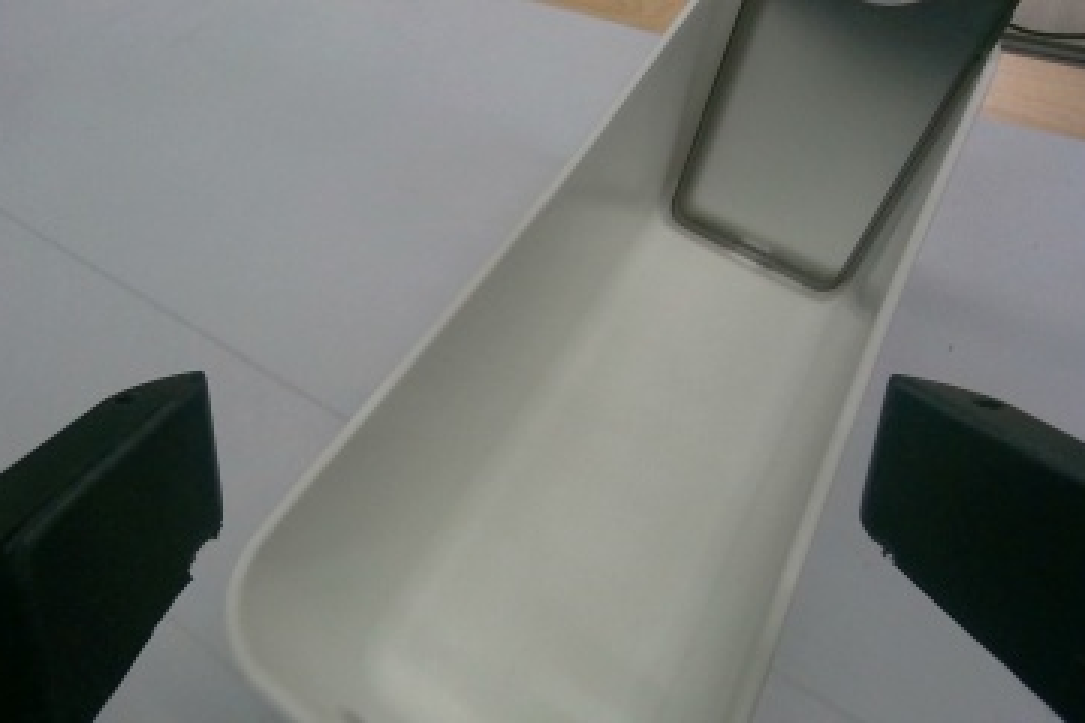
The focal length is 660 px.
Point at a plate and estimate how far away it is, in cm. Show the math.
Location: (818, 137)
Edges: (728, 55), (923, 150)
Apparent size = sqrt((923 - 728)^2 + (150 - 55)^2) = 217 px
True size: about 7.8 cm
Distance from the camera = focal length * true size / apparent size = 660 * 7.8 / 217 = 23.7 cm
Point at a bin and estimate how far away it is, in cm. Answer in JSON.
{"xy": [595, 453], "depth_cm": 24.5}
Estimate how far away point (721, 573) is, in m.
0.219
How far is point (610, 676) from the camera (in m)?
0.205
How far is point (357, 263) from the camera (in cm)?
31.0
